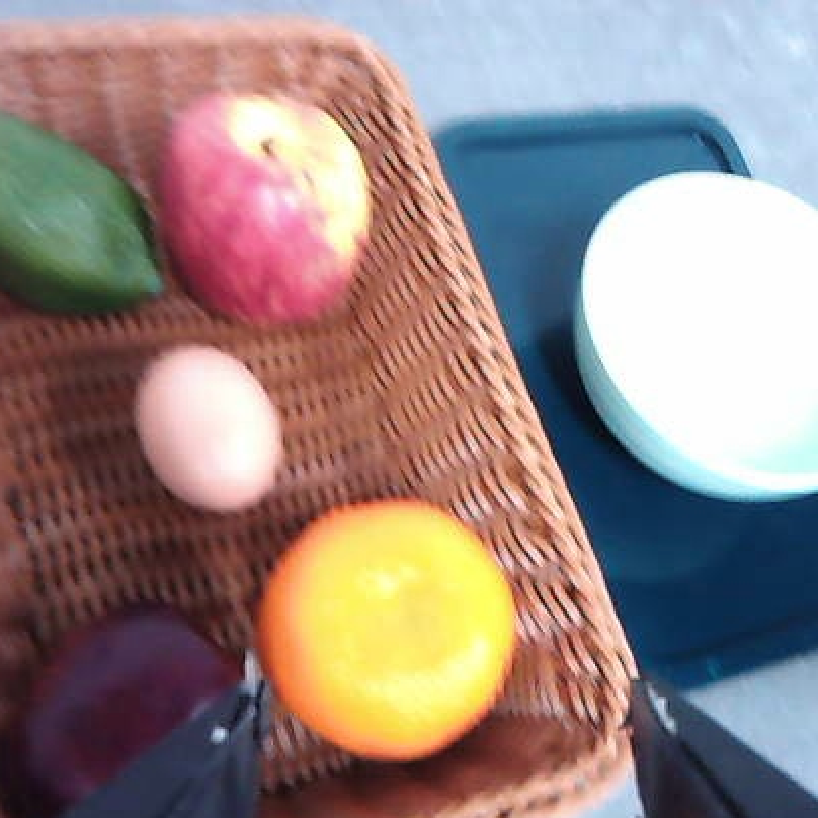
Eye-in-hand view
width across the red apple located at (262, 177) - 7 cm
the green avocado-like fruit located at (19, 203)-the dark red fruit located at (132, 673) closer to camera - The dark red fruit
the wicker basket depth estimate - 30 cm
